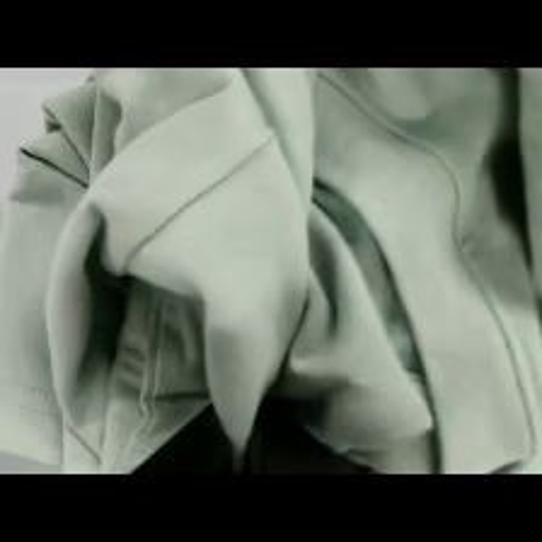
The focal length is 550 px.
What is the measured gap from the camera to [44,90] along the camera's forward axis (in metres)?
0.199
